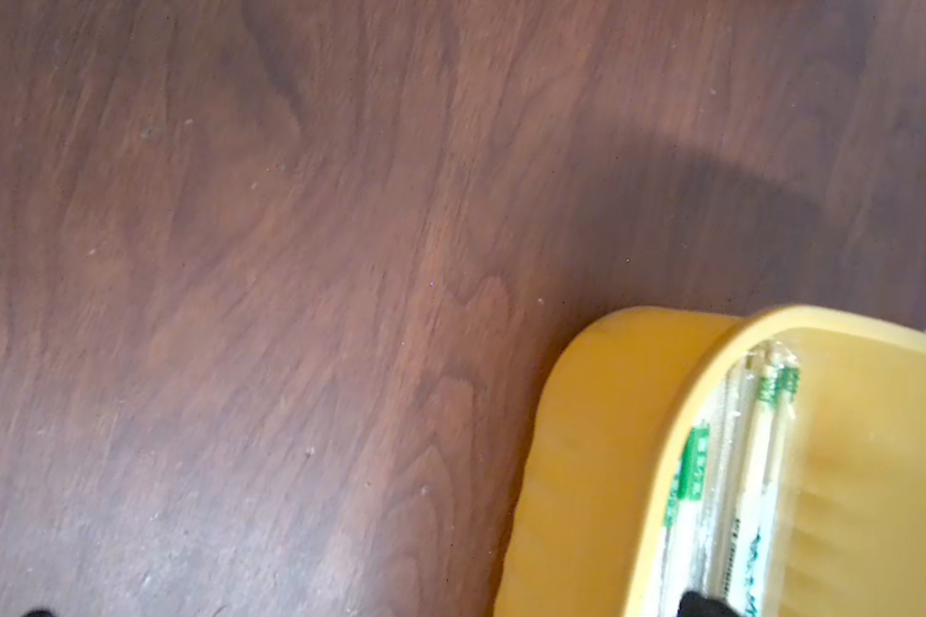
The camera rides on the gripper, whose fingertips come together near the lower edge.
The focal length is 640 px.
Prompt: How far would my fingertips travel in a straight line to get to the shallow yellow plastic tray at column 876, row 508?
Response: The distance separating the shallow yellow plastic tray at column 876, row 508 from the fingertips is 26.3 centimetres.

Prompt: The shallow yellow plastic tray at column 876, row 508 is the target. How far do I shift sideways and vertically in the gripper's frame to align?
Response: The in-plane displacement from the gripper axis to the shallow yellow plastic tray at column 876, row 508 amounts to 20.1 centimetres to the right and 11.5 centimetres down.

